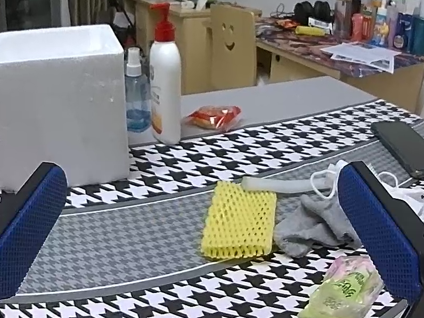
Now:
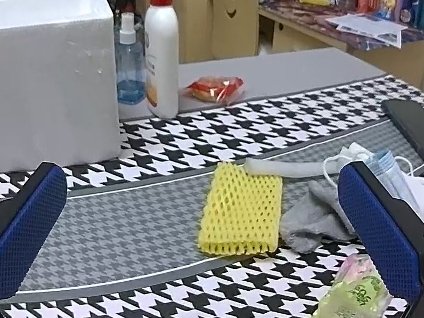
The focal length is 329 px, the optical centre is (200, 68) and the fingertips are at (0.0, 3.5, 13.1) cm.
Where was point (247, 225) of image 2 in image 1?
[244, 233]
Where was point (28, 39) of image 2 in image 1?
[48, 70]
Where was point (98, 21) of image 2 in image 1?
[110, 56]
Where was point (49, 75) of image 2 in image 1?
[67, 104]
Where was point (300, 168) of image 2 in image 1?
[292, 184]
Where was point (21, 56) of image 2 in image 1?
[42, 86]
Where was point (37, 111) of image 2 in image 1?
[55, 135]
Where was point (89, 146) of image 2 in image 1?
[100, 167]
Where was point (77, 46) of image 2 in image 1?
[92, 77]
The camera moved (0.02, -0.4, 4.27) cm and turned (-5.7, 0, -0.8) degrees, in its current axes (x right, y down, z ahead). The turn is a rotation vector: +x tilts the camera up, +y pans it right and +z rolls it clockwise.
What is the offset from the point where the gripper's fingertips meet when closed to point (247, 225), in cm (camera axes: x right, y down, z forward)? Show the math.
Same point in image 1: (244, 233)
Lens distortion: too large to triangulate
Depth by eye ≈ 24.2 cm
Right of the camera ≈ 3.8 cm
Down from the camera ≈ 12.7 cm
From the fingertips = (right, down, depth) - fingertips = (3.8, 12.7, 24.2) - (0.0, 3.5, 13.1) = (3.8, 9.2, 11.1) cm
Would closing now pinch that exact spot? no
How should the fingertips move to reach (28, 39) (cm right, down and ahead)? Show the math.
Same point in image 1: (48, 70)
Lens distortion: too large to triangulate
Depth by eye ≈ 26.3 cm
Right of the camera ≈ -15.3 cm
Down from the camera ≈ -2.6 cm
From the fingertips = (right, down, depth) - fingertips = (-15.3, -2.6, 26.3) - (0.0, 3.5, 13.1) = (-15.3, -6.1, 13.2) cm
Would closing now pinch that exact spot? no
